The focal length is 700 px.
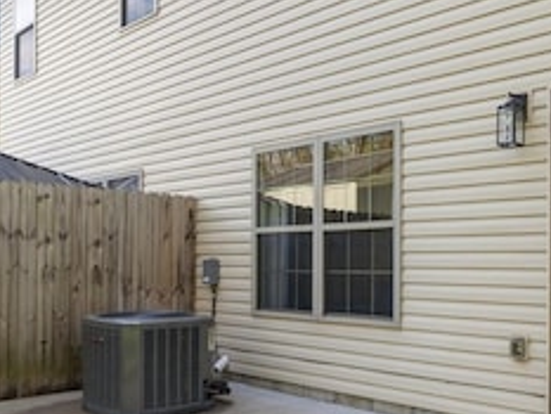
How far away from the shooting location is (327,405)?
543cm

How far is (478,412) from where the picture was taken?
4.38 metres

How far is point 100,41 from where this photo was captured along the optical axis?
9.05 metres

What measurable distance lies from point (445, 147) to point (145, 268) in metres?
3.31

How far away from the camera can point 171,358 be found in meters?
5.22

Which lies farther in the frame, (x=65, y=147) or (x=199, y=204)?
(x=65, y=147)

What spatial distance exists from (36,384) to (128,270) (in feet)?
4.13

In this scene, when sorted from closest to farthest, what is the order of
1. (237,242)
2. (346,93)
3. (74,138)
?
1. (346,93)
2. (237,242)
3. (74,138)

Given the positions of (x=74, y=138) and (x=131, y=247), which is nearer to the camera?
(x=131, y=247)

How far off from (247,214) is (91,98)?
3585mm

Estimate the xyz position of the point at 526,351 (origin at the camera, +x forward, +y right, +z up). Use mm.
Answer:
(4103, 1557, -896)

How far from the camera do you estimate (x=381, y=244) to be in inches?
206

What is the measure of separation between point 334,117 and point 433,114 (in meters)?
1.04

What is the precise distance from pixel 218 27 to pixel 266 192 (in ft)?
5.83

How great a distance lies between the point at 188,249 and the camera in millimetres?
7129

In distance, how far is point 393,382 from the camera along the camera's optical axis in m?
5.00

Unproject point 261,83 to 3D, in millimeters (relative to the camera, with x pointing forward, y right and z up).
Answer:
(6462, -92, 1088)

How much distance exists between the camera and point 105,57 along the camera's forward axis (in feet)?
29.3

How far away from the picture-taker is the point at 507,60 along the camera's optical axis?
14.4ft

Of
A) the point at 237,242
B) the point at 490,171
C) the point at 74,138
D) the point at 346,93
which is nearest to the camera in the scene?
the point at 490,171

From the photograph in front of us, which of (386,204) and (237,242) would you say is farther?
(237,242)

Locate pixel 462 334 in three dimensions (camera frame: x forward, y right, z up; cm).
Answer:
(453, 127, -86)

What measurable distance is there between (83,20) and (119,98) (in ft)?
4.75
